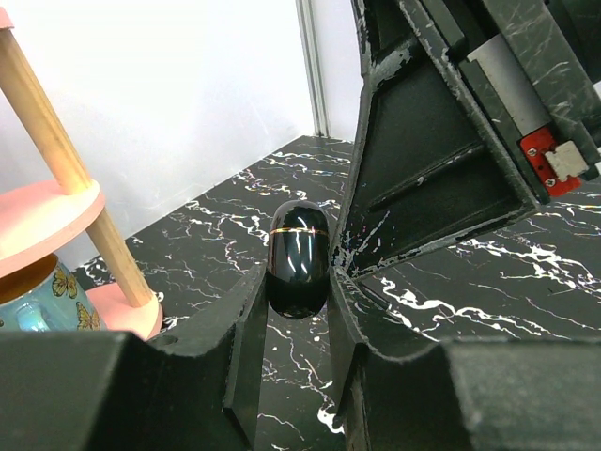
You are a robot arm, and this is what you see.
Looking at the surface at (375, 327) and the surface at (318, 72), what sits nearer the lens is the surface at (375, 327).
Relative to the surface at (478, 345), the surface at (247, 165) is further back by 83 cm.
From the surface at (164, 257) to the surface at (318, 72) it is 60 cm.
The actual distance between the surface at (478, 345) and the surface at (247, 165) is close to 85 cm.
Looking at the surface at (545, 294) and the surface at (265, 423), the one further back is the surface at (545, 294).
